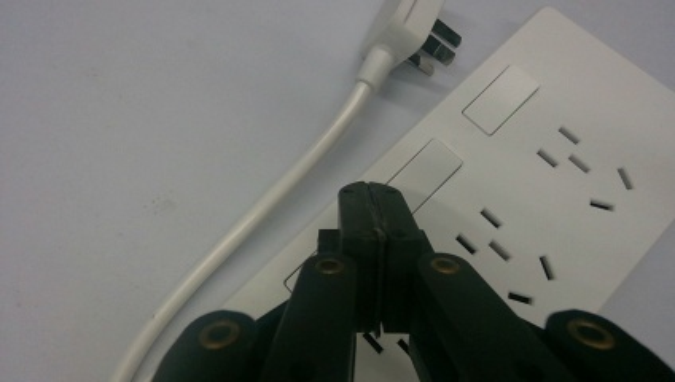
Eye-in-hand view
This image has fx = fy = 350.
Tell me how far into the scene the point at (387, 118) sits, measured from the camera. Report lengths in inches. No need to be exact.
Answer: 6
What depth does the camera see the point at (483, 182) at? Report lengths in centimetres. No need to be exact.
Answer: 12
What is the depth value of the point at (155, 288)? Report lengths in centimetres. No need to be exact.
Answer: 14
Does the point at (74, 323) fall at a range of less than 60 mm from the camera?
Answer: no
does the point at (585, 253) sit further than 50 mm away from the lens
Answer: yes
